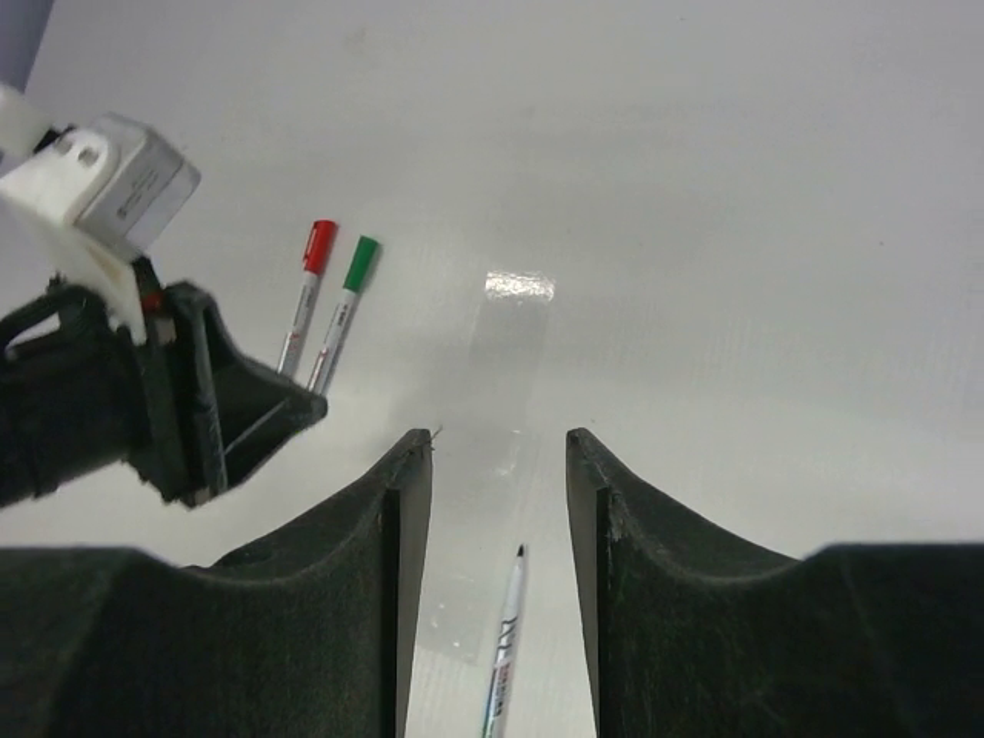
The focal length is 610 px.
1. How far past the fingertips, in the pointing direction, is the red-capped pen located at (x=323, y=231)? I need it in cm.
27.9 centimetres
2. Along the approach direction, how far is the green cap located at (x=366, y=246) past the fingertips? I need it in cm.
26.0 centimetres
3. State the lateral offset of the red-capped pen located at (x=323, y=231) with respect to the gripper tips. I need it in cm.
left 12.9 centimetres
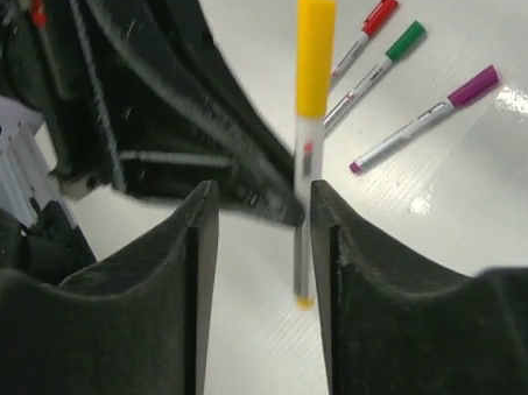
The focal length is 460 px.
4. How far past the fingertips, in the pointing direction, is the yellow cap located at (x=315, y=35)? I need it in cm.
3.3 centimetres
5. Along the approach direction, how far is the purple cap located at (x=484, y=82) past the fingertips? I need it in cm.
18.0 centimetres
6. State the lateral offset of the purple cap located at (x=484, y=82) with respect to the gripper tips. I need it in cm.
right 17.3 centimetres
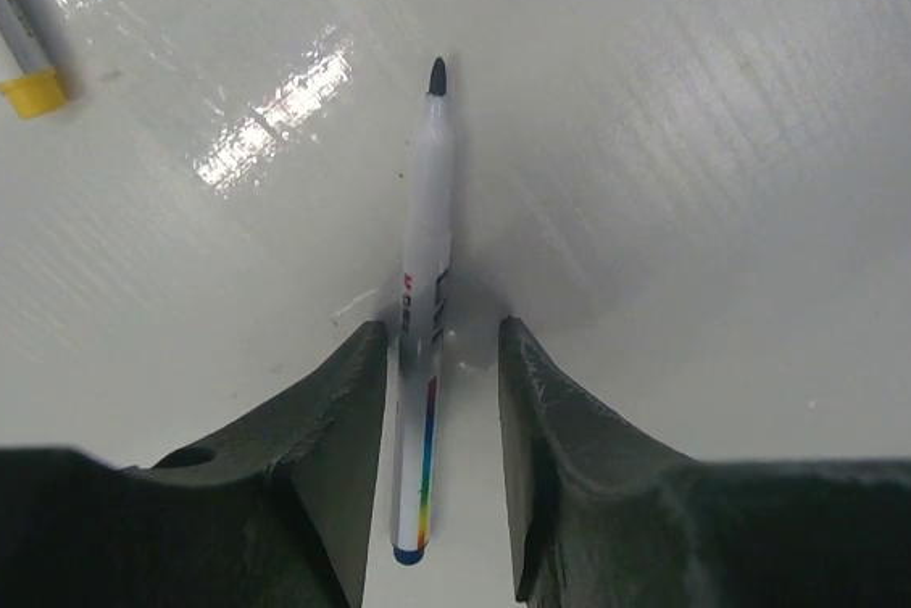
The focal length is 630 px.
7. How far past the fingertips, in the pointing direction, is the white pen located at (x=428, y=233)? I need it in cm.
0.9 centimetres
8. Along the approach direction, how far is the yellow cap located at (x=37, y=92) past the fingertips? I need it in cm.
1.9 centimetres
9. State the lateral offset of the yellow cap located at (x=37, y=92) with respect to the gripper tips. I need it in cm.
left 7.7 centimetres
